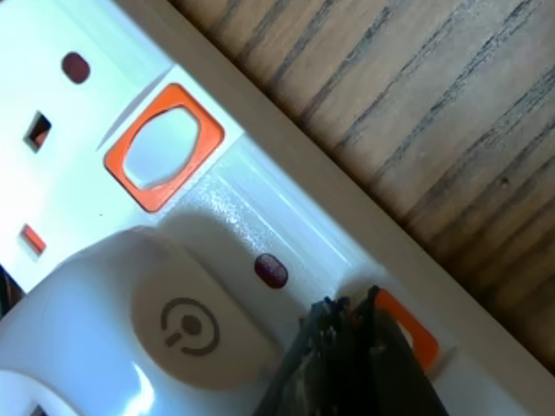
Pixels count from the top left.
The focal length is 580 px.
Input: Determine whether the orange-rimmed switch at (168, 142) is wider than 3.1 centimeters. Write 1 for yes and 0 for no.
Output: 0
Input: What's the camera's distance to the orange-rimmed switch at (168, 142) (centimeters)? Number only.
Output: 10.7
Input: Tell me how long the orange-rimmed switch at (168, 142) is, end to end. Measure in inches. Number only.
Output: 0.9
